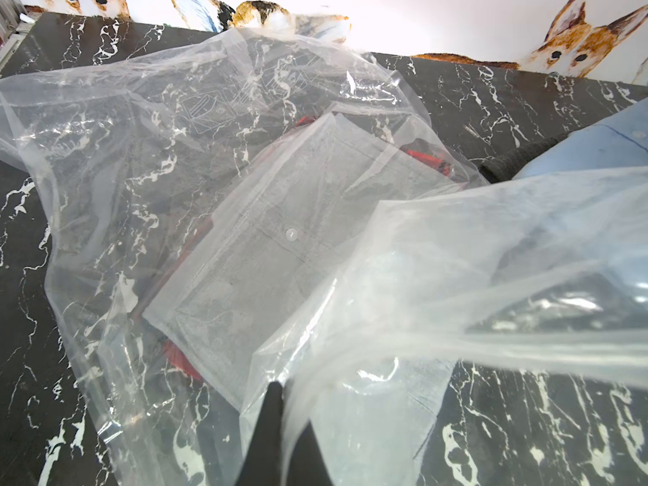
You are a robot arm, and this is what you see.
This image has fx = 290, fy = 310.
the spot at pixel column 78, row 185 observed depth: 0.27 m
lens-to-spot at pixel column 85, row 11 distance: 0.41 m
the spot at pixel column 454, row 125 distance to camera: 0.44 m
